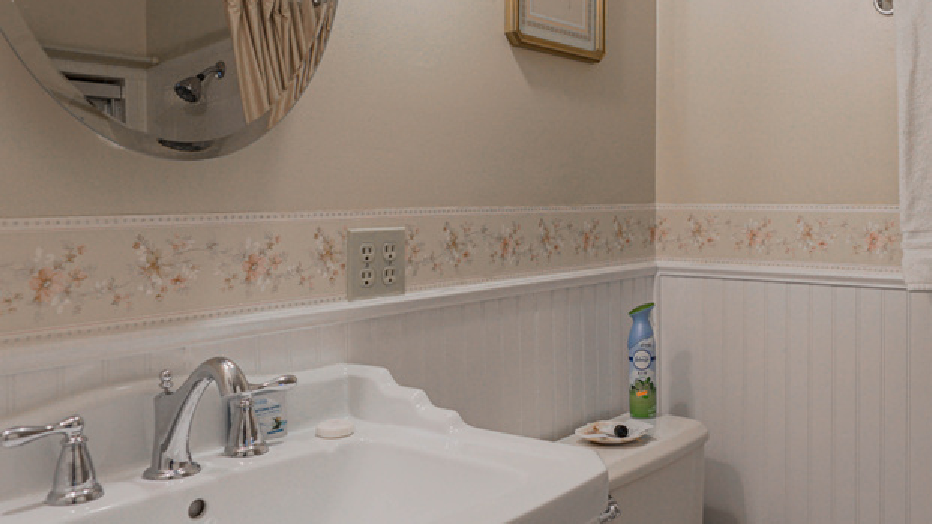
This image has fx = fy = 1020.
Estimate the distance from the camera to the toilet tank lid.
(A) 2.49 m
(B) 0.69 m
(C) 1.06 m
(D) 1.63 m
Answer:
(D) 1.63 m
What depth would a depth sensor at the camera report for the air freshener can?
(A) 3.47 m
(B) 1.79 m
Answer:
(B) 1.79 m
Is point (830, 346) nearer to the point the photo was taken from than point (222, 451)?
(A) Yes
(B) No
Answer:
(B) No
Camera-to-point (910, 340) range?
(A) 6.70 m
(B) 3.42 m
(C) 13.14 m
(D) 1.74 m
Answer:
(D) 1.74 m
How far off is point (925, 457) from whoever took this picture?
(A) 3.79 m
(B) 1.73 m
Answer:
(B) 1.73 m
